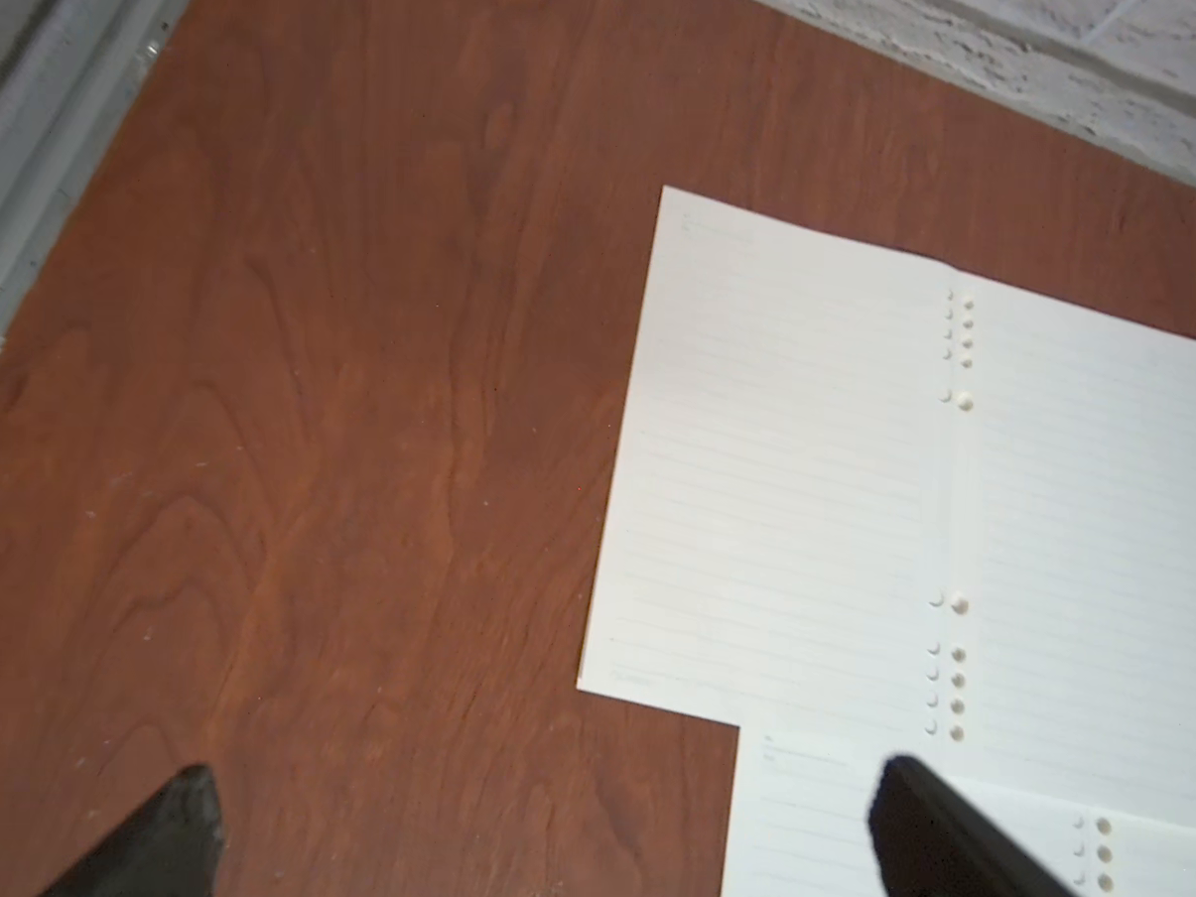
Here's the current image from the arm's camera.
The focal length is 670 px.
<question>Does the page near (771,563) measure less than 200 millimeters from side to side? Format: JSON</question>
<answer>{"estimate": true}</answer>
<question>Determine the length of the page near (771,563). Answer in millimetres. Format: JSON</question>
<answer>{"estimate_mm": 210}</answer>
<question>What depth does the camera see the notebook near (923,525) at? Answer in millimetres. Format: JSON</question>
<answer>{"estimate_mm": 295}</answer>
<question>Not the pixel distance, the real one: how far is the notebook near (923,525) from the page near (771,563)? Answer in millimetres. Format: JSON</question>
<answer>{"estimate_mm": 74}</answer>
